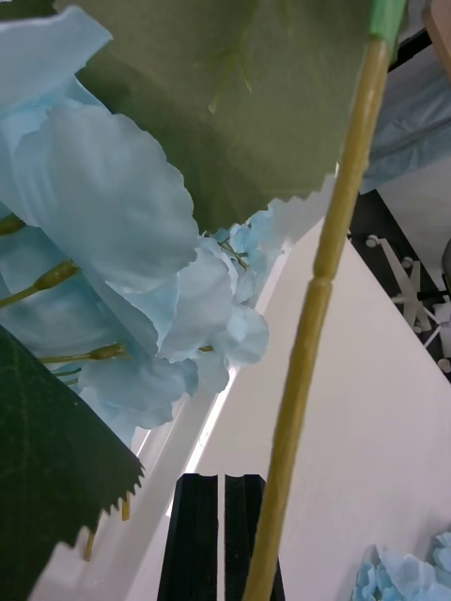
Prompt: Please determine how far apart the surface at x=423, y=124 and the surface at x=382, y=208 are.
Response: around 662mm

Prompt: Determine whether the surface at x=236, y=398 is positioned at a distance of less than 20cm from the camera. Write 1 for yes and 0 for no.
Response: 0

